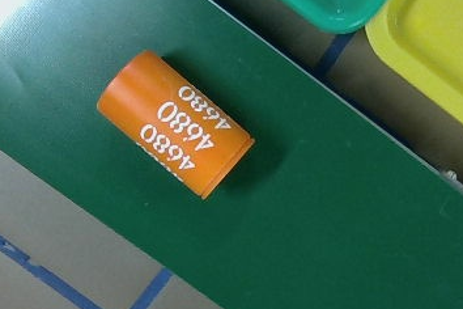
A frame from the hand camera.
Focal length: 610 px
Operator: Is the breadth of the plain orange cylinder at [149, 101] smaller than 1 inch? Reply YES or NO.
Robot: NO
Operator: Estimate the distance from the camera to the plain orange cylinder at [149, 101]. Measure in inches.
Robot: Around 13.3 inches.
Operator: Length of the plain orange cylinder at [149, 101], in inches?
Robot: 3.3 inches, roughly.
